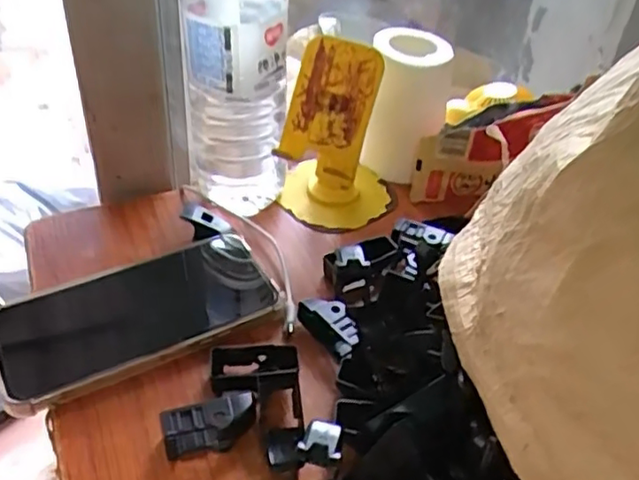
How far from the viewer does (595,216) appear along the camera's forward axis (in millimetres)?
198

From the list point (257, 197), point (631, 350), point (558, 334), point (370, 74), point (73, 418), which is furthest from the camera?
point (257, 197)

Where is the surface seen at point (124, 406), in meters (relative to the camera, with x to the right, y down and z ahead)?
(-0.108, 0.093, 0.355)

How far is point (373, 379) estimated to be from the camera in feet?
1.221

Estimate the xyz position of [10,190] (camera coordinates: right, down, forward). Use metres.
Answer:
(-0.542, -0.086, 1.118)

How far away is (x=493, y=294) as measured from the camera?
0.252 m

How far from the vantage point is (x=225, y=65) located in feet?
1.340

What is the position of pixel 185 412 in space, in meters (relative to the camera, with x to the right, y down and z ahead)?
(-0.070, 0.089, 0.331)

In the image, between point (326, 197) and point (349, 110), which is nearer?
point (349, 110)

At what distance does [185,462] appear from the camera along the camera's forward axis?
33.0 centimetres

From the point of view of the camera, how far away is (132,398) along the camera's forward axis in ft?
1.176

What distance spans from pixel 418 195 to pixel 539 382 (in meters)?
0.309

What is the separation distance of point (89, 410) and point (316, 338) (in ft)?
0.460

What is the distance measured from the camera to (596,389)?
20.2 centimetres

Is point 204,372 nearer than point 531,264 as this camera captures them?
No

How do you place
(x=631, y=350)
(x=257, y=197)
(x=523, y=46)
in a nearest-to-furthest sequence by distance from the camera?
(x=631, y=350) < (x=257, y=197) < (x=523, y=46)

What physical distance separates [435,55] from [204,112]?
7.43 inches

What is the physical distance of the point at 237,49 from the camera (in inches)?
15.98

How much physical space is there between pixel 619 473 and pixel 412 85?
0.368 metres

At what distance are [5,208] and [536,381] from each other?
1.094m

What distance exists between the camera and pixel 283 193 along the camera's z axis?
51.6cm

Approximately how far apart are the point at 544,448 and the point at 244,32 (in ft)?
0.978

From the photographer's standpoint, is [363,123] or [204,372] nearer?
[204,372]
